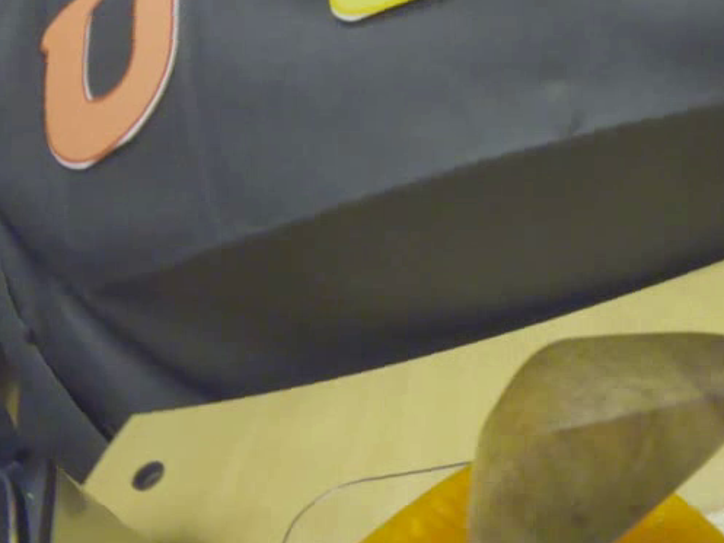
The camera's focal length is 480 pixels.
I need to know: is point (334, 64) nearer the camera than point (568, 60) is? True or false?
Answer: false
how about point (337, 168), is it farther than 30 centimeters from the camera
True or false?
Answer: true
Okay, point (695, 51) versus point (308, 28): which one's closer to the camera? Reply in plain English.
Answer: Point (695, 51) is nearer.
Give the depth of point (589, 152) relative to the camera. Round it. Reply in plain English.
Answer: 35 centimeters, roughly.
